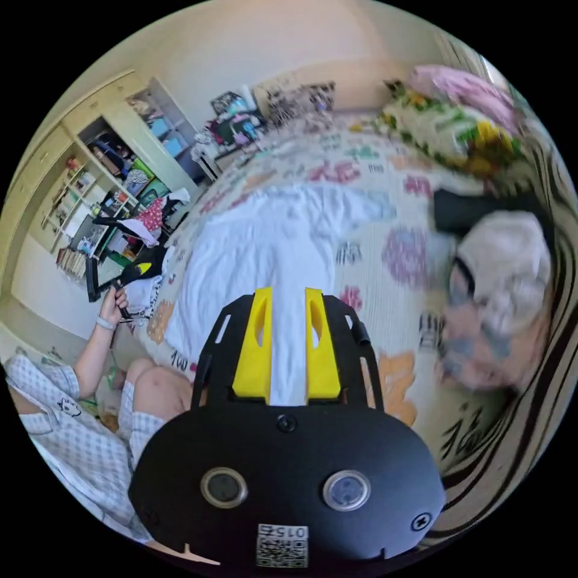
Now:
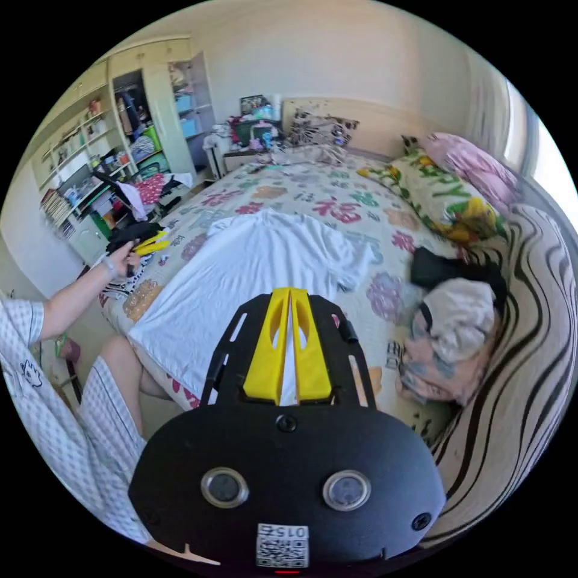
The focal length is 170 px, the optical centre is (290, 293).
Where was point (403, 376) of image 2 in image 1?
[445, 358]
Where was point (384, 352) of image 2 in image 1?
[415, 330]
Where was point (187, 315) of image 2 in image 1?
[197, 326]
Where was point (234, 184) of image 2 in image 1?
[226, 183]
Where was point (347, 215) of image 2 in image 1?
[344, 175]
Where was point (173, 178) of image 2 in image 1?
[169, 198]
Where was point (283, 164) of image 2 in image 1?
[271, 147]
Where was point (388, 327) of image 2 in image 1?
[416, 295]
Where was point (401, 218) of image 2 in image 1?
[409, 161]
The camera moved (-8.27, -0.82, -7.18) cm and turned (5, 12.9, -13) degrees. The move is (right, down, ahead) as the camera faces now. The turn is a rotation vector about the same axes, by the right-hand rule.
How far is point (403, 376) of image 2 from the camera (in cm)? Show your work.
Match in image 1: (445, 358)
Lens distortion: too large to triangulate
Depth by eye ≈ 31.6 cm
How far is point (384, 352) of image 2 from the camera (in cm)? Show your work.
Match in image 1: (415, 330)
Lens distortion: too large to triangulate
Depth by eye ≈ 35.8 cm
